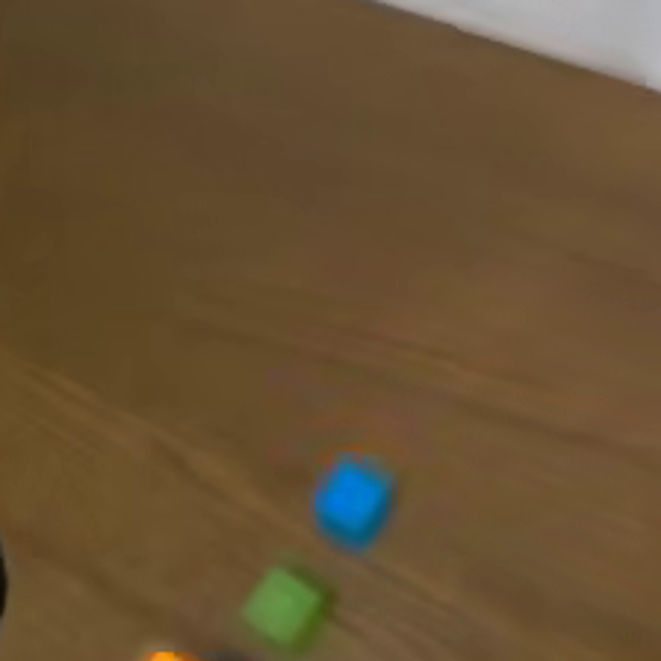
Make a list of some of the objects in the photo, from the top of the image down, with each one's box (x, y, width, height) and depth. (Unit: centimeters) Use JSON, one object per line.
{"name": "blue cube", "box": [316, 457, 79, 92], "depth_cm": 45.4}
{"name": "green cube", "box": [245, 567, 85, 88], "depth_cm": 41.1}

